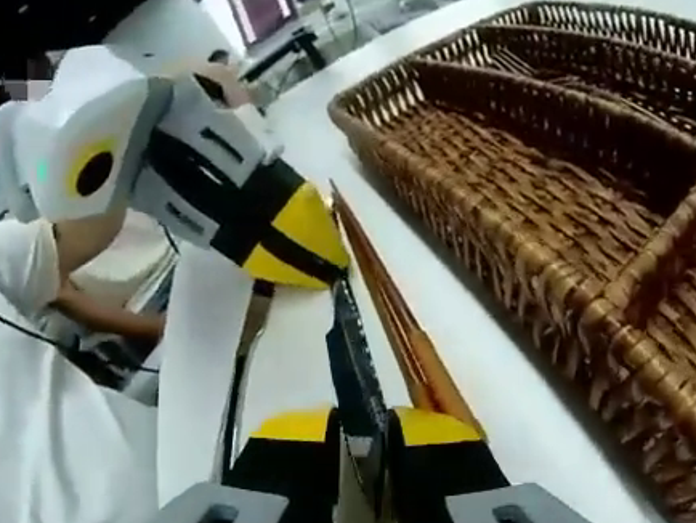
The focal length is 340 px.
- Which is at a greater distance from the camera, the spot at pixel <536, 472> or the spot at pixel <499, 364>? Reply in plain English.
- The farther one is the spot at pixel <499, 364>.
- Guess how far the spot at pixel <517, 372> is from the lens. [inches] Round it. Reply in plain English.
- Estimated at 4 inches.
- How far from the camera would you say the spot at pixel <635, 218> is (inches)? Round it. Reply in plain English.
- Roughly 4 inches from the viewpoint.
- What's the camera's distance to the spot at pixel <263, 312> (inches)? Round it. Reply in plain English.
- 8 inches or so.
